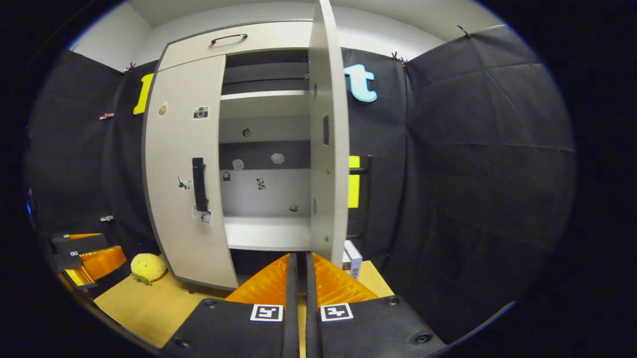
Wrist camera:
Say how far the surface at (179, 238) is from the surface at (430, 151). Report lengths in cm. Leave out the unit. 112
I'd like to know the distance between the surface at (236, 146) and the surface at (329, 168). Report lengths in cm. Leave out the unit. 56
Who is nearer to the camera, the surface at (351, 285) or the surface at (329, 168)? surface at (351, 285)
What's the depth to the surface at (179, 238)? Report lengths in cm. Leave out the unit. 40
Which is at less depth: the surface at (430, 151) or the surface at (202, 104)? surface at (202, 104)
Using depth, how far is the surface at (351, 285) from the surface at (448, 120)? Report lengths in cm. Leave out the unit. 94
